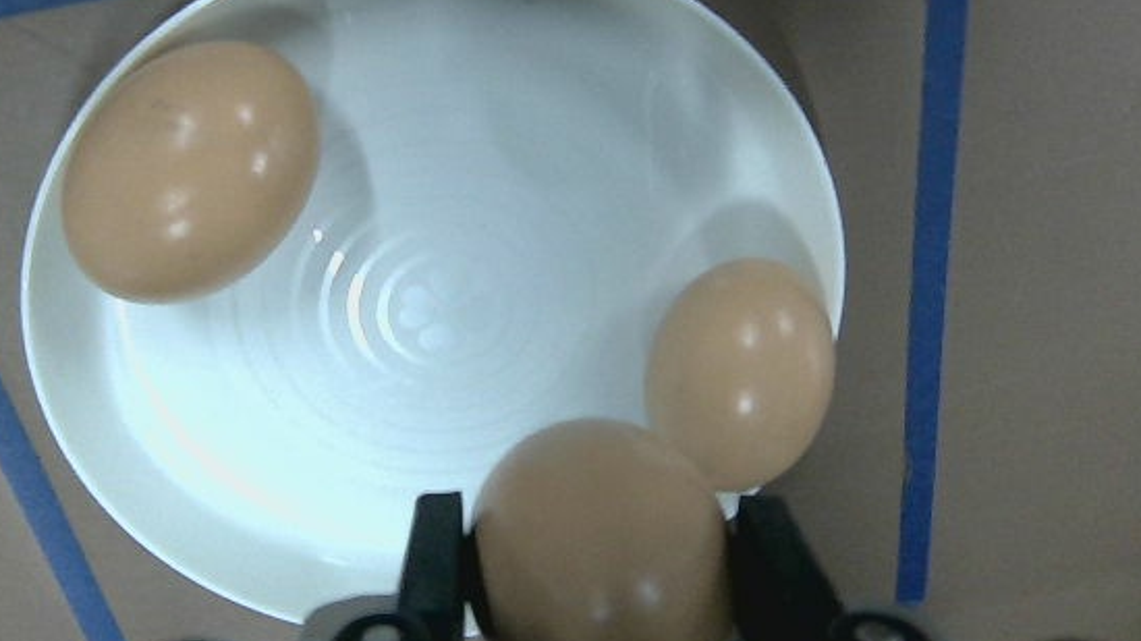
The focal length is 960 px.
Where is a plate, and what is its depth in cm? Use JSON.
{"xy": [461, 117], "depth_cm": 20.9}
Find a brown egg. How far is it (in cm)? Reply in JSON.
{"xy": [600, 561], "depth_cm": 12.6}
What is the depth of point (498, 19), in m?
0.20
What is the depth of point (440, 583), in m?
0.12
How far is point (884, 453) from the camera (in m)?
0.27
